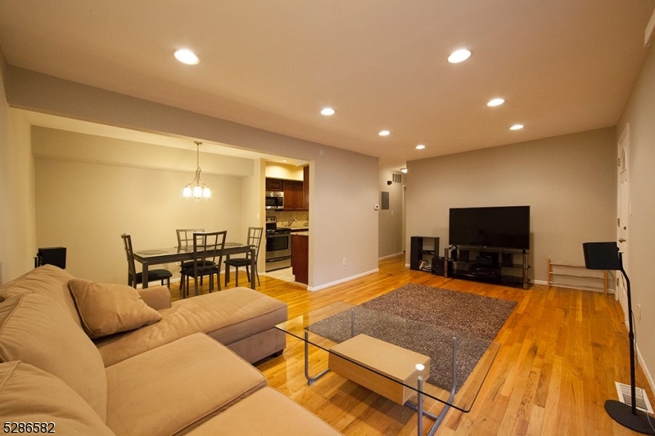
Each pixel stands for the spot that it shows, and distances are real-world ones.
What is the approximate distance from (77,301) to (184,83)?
6.36ft

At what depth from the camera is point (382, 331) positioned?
2.29m

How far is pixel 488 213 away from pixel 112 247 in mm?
6632

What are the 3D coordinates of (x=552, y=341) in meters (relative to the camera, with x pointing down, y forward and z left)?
(1.24, 2.69, -2.25)

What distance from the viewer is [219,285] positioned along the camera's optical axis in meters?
4.42

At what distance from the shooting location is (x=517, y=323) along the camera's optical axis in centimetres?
311

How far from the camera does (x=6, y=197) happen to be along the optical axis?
6.98ft

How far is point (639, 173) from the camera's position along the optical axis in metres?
2.38

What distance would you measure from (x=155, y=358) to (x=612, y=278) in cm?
585

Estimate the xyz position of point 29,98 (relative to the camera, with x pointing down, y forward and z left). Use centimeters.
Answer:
(-100, 225, 250)

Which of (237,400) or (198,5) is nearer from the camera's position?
(237,400)

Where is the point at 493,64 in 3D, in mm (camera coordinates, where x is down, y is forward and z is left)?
(-1229, 2145, -1324)

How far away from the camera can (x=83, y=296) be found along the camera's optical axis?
1689 mm

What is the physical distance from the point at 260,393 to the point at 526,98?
3.54 metres

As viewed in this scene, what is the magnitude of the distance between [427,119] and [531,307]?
2879mm

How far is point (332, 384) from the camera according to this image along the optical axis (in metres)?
2.08

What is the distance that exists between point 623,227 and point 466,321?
7.73ft

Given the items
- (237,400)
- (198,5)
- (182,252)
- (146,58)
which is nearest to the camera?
(237,400)

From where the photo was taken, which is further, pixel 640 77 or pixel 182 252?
pixel 182 252

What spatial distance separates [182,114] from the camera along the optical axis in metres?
3.03

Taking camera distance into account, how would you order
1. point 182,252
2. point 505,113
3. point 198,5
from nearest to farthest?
point 198,5
point 505,113
point 182,252

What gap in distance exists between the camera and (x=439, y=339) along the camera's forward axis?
2.16 metres

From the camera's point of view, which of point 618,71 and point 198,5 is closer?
point 198,5
